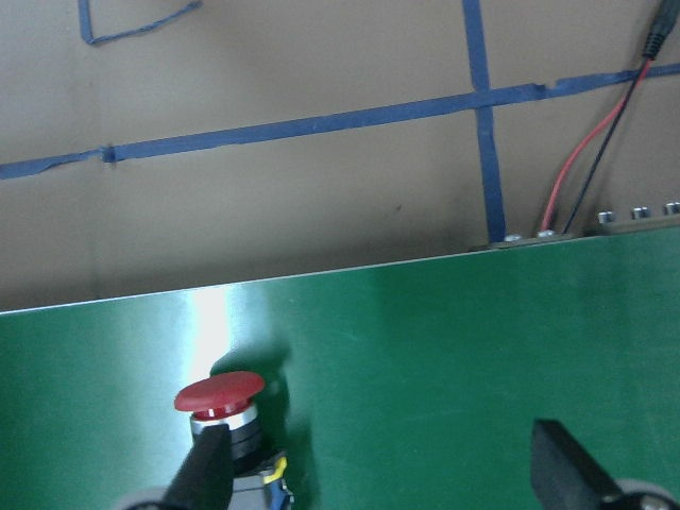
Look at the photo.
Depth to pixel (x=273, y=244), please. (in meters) The depth is 0.301 m.
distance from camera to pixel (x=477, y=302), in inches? 8.5 in.
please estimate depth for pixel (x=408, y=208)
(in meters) Looks like 0.291 m.
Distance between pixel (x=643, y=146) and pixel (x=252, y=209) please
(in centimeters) roughly 22.7 cm
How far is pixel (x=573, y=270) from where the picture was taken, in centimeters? It's roughly 21.0 cm from the lens.
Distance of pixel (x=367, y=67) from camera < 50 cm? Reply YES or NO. YES
